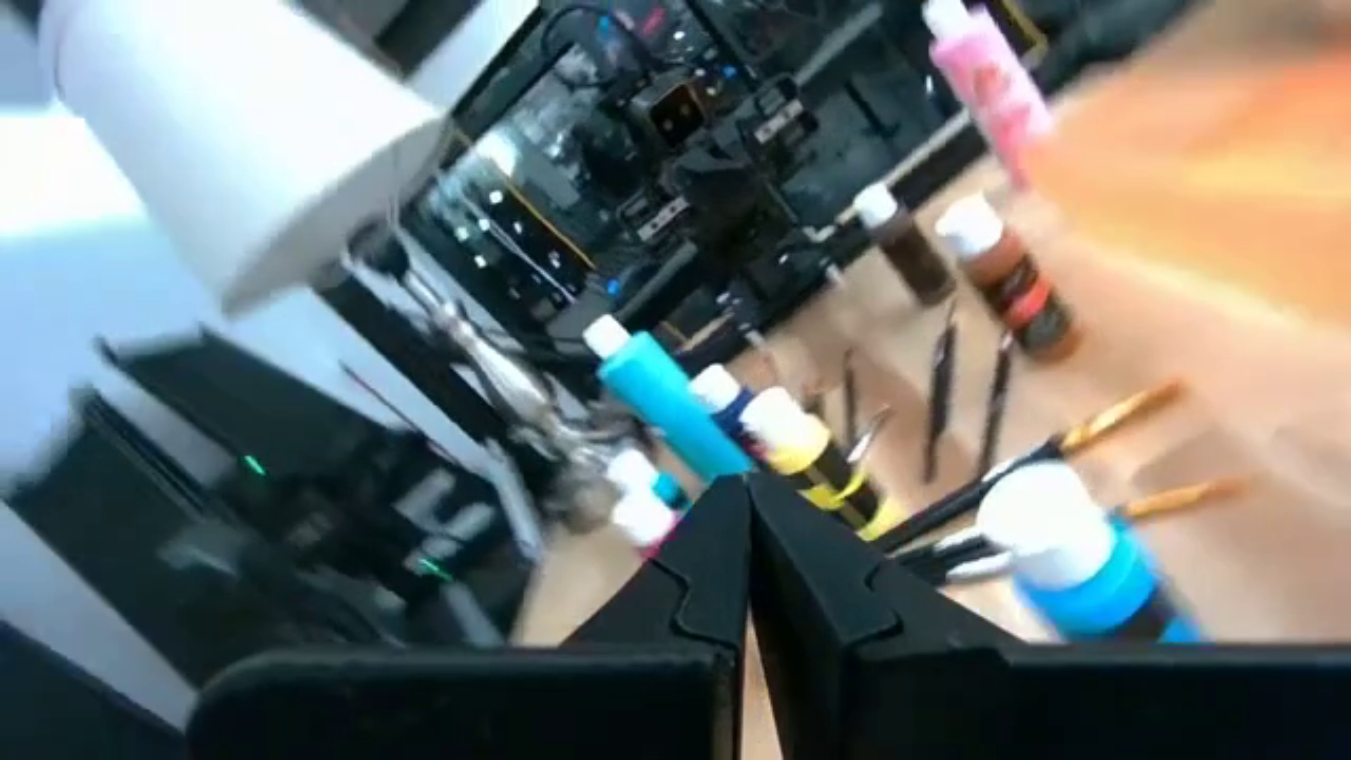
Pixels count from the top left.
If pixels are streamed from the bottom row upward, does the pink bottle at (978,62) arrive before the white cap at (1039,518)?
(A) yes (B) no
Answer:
B
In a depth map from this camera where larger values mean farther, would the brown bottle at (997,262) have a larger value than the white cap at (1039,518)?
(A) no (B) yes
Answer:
B
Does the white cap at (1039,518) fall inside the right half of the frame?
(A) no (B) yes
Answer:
B
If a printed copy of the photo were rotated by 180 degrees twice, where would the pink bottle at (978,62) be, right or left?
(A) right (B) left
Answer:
A
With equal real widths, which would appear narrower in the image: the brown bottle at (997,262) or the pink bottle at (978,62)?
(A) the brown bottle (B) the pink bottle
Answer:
B
